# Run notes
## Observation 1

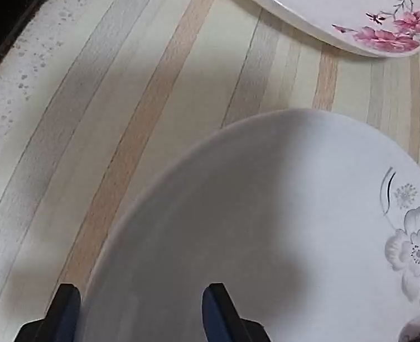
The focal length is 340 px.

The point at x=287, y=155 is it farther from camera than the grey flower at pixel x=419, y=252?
No
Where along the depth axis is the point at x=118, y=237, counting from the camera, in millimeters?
109
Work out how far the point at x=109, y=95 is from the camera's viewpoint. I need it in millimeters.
148
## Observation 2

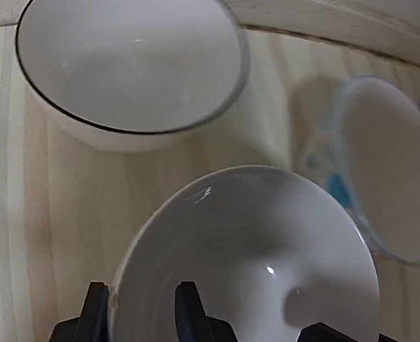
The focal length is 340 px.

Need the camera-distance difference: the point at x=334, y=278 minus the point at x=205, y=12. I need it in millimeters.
-47
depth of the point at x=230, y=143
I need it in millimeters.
227
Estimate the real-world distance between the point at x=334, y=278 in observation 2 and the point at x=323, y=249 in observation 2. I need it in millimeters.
14
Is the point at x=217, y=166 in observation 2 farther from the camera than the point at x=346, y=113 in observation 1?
Yes
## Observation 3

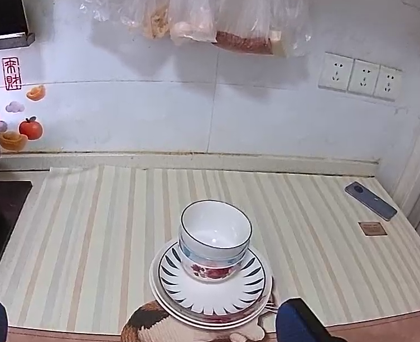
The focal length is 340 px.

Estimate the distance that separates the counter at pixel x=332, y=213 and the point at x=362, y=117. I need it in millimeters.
294
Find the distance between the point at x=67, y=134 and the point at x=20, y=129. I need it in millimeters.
122
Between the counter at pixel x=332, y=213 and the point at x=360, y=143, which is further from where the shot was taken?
point at x=360, y=143
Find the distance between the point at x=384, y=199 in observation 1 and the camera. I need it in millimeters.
178
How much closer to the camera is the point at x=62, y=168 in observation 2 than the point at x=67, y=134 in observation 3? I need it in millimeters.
604
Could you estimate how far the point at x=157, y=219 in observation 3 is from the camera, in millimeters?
711
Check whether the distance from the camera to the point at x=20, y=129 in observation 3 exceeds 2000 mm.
No
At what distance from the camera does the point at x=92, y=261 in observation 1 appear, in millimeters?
128
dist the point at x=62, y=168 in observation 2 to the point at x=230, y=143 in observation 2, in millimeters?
109
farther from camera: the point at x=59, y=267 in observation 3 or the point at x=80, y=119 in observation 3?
point at x=80, y=119 in observation 3
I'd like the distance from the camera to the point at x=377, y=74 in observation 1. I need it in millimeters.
210
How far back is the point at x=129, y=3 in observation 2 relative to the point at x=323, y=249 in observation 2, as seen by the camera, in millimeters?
50
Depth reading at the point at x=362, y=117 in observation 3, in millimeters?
895
